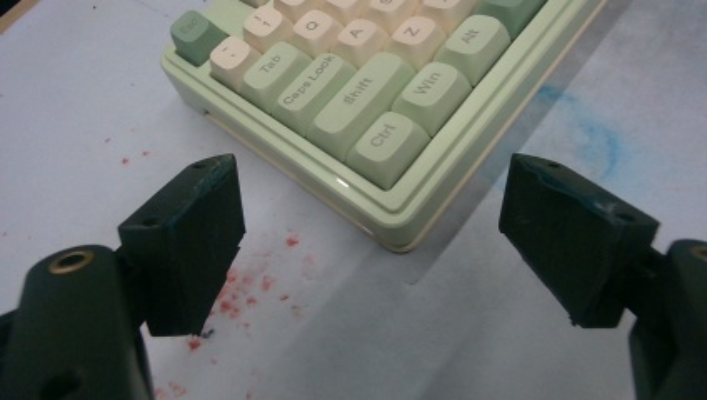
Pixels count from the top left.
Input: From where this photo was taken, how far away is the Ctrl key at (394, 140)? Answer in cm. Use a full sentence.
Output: From the lens, the Ctrl key at (394, 140) is about 11.0 cm away.
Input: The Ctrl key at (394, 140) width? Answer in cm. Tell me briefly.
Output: Edge to edge, the Ctrl key at (394, 140) spans 2.1 cm.
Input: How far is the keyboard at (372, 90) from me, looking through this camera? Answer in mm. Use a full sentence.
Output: In camera coordinates, the keyboard at (372, 90) has a depth of 120 mm.
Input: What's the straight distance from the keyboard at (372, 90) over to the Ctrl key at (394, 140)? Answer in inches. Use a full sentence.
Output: Measured in 3D, the distance from the keyboard at (372, 90) to the Ctrl key at (394, 140) is 0.8 in.
